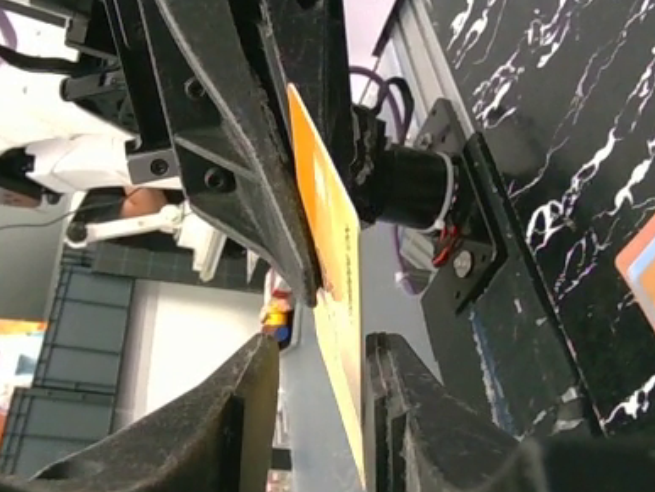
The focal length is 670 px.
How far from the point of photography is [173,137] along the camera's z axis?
8.24 inches

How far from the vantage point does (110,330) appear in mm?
2669

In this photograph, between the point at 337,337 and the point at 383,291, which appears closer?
the point at 337,337

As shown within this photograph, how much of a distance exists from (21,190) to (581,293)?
400mm

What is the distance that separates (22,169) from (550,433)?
40.4 centimetres

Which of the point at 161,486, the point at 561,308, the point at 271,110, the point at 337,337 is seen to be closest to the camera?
the point at 161,486

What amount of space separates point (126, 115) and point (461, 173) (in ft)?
0.87

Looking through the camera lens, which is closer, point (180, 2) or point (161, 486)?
point (161, 486)

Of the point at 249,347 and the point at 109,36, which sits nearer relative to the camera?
the point at 249,347

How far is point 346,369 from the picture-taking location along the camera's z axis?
148mm

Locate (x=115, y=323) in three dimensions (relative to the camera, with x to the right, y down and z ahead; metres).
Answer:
(-0.843, 0.313, 2.689)

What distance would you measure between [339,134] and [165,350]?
2.62 meters

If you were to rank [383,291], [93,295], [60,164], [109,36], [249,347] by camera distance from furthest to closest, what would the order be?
[93,295] → [383,291] → [60,164] → [109,36] → [249,347]

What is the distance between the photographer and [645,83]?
1.125ft

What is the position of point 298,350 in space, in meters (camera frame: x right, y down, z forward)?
(-0.038, 0.141, 0.892)

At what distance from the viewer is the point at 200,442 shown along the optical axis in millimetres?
82

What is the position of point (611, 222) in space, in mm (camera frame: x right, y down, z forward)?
(151, -13, 347)

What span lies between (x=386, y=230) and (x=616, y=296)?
0.34 meters

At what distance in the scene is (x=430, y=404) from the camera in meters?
0.10

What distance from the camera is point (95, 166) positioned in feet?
1.58

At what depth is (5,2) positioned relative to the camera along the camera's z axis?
261 mm

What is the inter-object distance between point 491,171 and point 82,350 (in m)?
2.40

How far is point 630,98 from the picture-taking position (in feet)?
1.16
